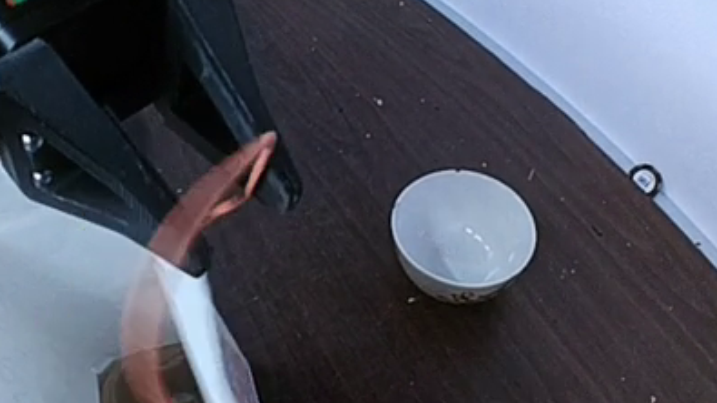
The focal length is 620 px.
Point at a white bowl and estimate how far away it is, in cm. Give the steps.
Position in the image: (461, 226)
Endpoints: (392, 236), (536, 236)
Apparent size = 536 - 392 = 144 px
Real size ≈ 11.6 cm
Distance from the camera = focal length * real size / apparent size = 620 * 11.6 / 144 = 49.9 cm
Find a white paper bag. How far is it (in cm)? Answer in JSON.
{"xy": [13, 287], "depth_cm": 30.7}
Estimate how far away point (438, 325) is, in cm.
49.5
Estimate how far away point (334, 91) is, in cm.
66.4
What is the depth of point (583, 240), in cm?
52.9
